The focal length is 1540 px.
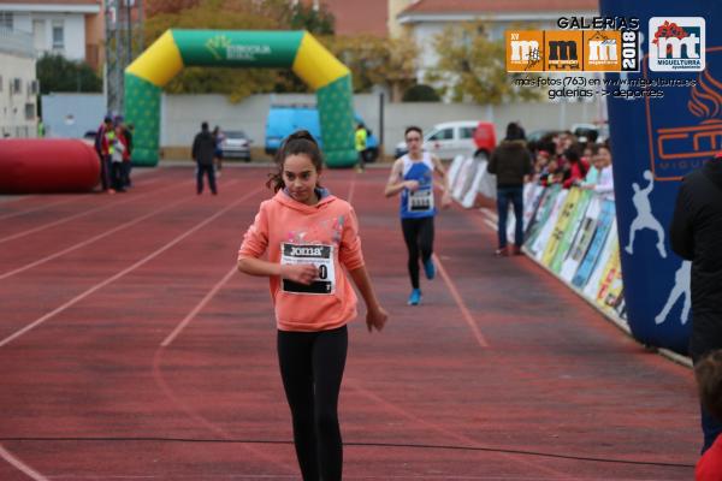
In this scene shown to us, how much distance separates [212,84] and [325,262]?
65985 millimetres

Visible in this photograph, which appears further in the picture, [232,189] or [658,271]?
[232,189]

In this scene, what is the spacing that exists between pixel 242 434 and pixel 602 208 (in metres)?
8.26

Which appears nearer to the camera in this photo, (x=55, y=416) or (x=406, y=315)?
(x=55, y=416)

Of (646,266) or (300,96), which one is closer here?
(646,266)

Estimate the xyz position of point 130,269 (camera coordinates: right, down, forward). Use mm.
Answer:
(-2884, 369, 19219)

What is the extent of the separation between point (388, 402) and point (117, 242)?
45.4 ft

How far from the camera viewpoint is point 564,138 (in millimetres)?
25406

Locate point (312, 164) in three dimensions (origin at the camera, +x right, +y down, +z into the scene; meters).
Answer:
(-0.21, -0.34, 6.75)

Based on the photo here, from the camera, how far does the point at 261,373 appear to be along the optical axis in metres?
11.3

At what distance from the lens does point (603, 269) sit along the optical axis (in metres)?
15.8

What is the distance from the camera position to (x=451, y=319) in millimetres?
14805

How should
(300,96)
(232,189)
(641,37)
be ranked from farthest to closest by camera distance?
1. (300,96)
2. (232,189)
3. (641,37)

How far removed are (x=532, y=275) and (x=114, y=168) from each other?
20.9 metres

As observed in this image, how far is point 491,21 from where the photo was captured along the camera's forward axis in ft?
244

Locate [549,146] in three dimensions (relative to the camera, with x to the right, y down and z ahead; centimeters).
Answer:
(333, -167, 2719)

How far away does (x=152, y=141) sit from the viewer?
166 ft

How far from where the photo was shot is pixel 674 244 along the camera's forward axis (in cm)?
667

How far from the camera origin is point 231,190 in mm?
40188

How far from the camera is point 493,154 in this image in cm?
2211

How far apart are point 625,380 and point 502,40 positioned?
6407 cm

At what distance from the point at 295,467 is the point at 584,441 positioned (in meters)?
1.81

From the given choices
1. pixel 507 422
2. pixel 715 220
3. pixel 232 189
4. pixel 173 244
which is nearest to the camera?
pixel 715 220
